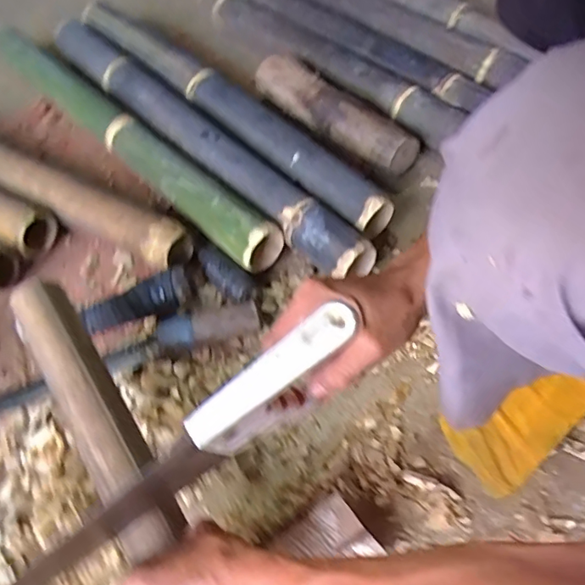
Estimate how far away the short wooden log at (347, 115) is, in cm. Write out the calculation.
Endpoints: (258, 65), (412, 165)
Real size ≈ 25.2 cm
Size in the image = √((412 - 258)² + (165 - 65)²) = 184 px
Focal length ≈ 540 px
Depth = focal length × real size / size in the image = 540 × 25.2 / 184 = 74.0 cm
